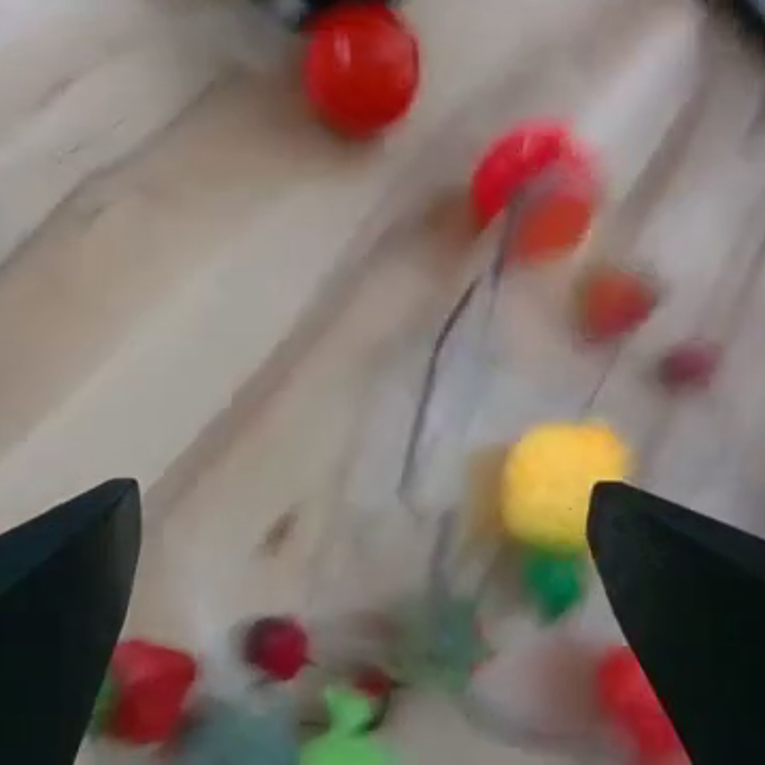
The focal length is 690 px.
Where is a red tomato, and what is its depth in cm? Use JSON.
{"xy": [364, 43], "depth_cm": 28.9}
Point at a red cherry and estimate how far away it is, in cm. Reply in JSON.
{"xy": [279, 638], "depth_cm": 23.8}
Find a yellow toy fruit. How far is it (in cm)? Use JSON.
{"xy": [570, 455], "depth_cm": 27.4}
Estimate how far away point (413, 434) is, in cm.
29.2
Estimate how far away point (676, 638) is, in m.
0.086
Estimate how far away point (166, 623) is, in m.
0.238
